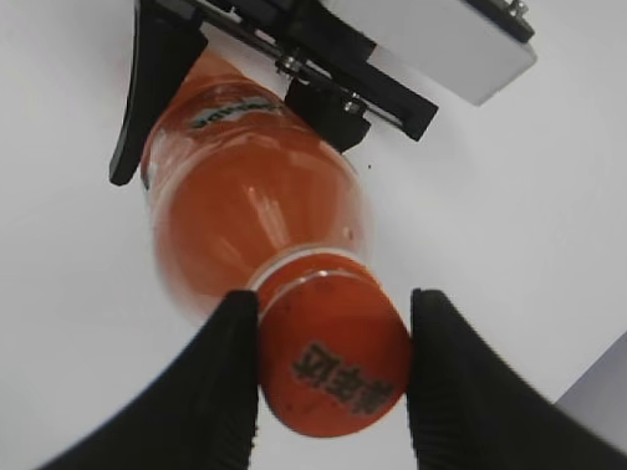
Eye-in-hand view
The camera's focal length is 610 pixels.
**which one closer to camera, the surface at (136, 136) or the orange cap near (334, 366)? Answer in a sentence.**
Of the two, the surface at (136, 136) and the orange cap near (334, 366), the one nearest the camera is the orange cap near (334, 366).

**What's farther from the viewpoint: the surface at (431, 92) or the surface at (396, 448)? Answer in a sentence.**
Between the surface at (431, 92) and the surface at (396, 448), the greater distance from the camera belongs to the surface at (396, 448).

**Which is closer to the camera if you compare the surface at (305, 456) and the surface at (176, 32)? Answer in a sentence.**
When the surface at (305, 456) and the surface at (176, 32) are compared by distance to the camera, the closer is the surface at (176, 32).

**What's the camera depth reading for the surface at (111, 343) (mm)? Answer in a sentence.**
The picture puts the surface at (111, 343) at a depth of 356 mm.

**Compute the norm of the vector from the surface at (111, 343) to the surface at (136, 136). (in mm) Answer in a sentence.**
The distance of the surface at (111, 343) from the surface at (136, 136) is about 170 mm.

